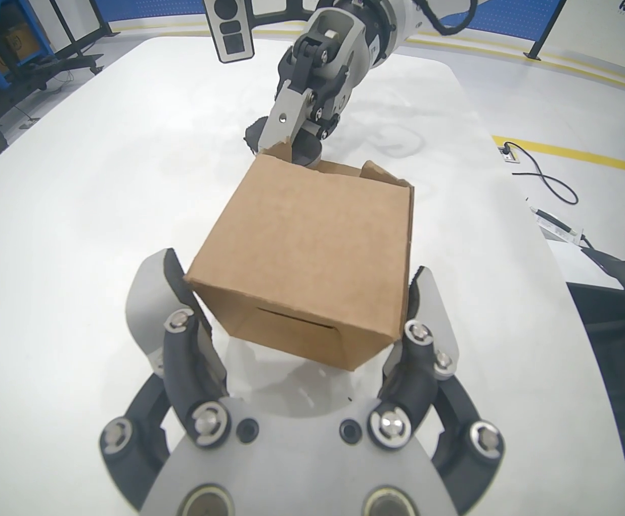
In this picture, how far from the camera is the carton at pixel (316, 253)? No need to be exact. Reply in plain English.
It's 4 in away.
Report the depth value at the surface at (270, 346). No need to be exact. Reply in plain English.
6 in, roughly.
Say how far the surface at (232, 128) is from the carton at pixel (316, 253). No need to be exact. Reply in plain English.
They're about 10 in apart.
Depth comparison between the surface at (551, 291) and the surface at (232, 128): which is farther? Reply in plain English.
The surface at (232, 128), it's more distant.
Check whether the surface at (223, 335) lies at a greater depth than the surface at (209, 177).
No.
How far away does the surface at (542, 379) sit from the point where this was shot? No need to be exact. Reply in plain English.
I'd estimate 6 in.
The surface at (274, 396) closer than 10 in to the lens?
Yes.
